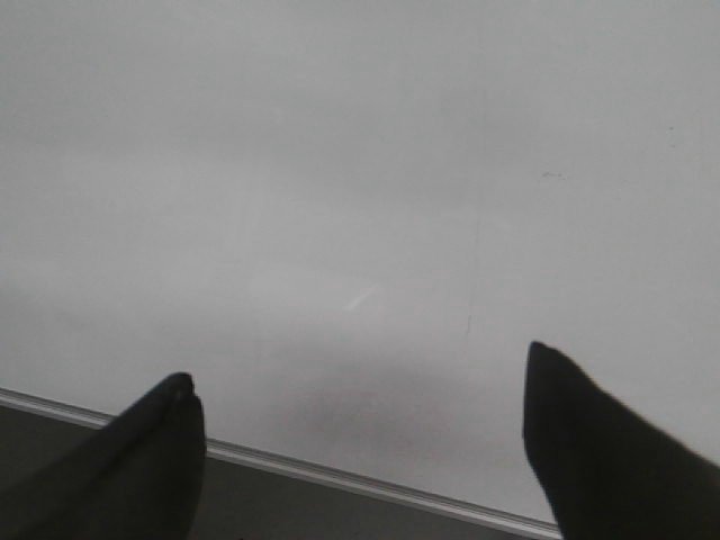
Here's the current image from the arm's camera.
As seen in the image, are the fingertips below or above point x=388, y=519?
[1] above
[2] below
[1]
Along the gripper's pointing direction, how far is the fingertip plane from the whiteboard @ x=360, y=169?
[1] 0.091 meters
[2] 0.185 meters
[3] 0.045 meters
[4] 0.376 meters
[2]
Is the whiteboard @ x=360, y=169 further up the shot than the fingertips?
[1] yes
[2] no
[1]
